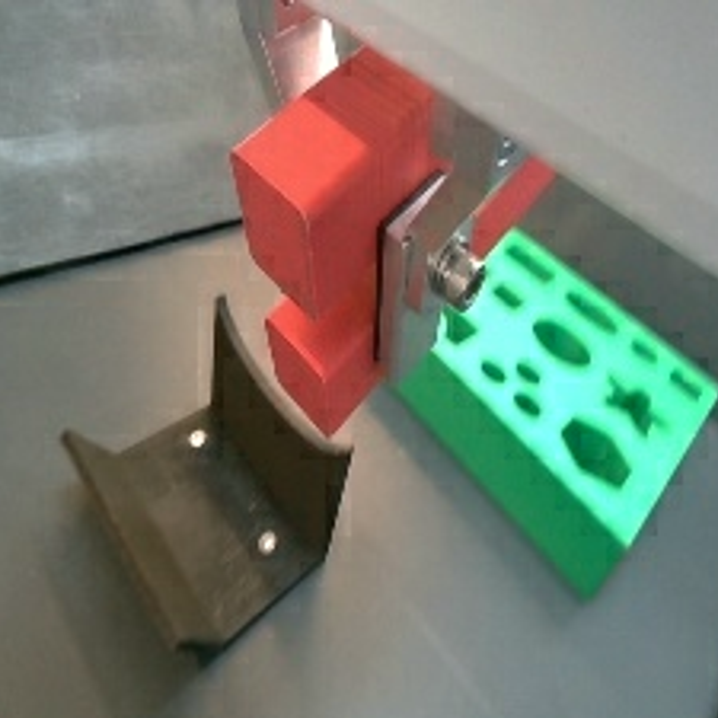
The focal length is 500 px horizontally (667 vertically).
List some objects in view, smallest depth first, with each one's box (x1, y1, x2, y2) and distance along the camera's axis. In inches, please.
1. black curved bracket: [64, 297, 351, 651]; 12.0 in
2. green block with holes: [399, 230, 718, 597]; 14.7 in

